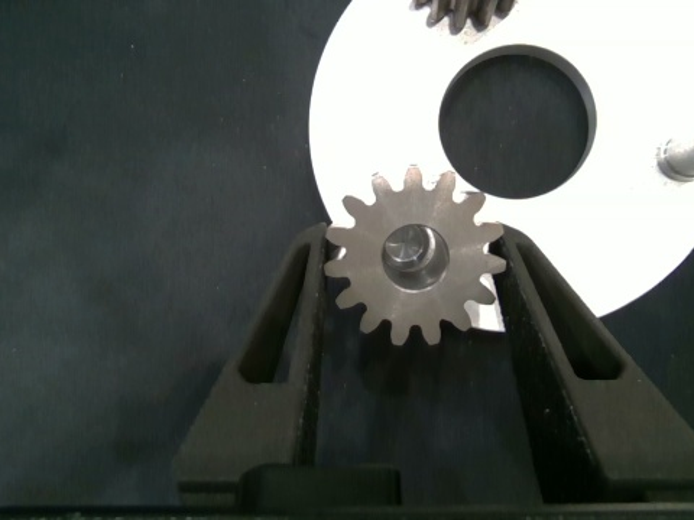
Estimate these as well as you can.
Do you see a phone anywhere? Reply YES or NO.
NO
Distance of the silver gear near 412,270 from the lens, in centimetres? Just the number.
11
